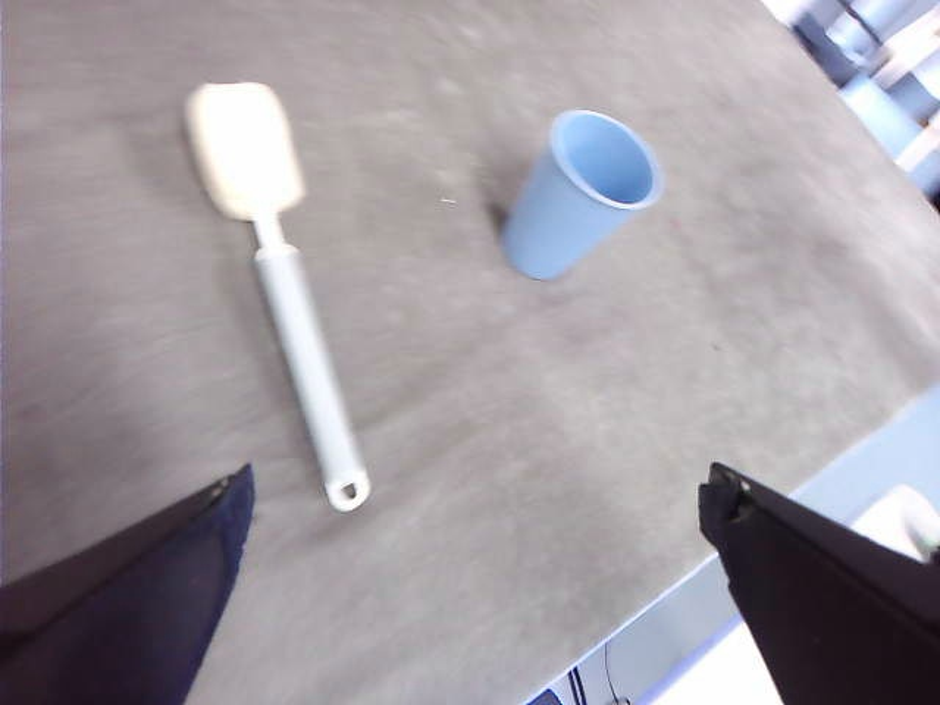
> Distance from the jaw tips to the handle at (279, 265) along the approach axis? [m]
0.280 meters
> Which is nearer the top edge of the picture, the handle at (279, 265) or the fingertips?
the handle at (279, 265)
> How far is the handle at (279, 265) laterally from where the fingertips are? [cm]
12.1 centimeters left
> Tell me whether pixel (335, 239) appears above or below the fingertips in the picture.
above
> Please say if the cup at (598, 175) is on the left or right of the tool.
right
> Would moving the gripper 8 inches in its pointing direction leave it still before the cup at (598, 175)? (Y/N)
Y
